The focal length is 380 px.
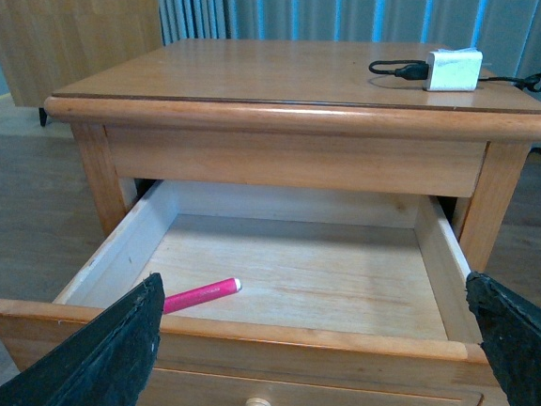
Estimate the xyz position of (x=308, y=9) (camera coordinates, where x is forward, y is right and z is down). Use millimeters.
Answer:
(1140, 118, -596)

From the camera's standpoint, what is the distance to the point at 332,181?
372mm

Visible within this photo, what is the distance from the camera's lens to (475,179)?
1.144ft

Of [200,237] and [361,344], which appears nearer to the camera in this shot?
[361,344]

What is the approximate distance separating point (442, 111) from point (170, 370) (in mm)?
299

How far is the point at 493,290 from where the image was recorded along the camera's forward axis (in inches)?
3.48

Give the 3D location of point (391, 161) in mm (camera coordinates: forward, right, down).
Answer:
(350, 114, -40)

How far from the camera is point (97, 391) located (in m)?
0.072

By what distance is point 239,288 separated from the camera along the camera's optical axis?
40.6 cm

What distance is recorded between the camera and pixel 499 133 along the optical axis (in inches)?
12.35

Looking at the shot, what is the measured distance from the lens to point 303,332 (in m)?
0.236

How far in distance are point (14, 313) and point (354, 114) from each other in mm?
295

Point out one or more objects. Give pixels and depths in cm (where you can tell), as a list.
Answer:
- black cable (414,71)
- pink marker (201,294): 39.5 cm
- open drawer (300,340): 23.2 cm

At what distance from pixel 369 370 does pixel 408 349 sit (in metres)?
0.029

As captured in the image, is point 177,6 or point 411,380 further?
point 177,6

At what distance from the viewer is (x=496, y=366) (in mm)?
88

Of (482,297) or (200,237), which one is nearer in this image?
(482,297)

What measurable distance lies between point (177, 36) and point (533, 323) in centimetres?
134.1
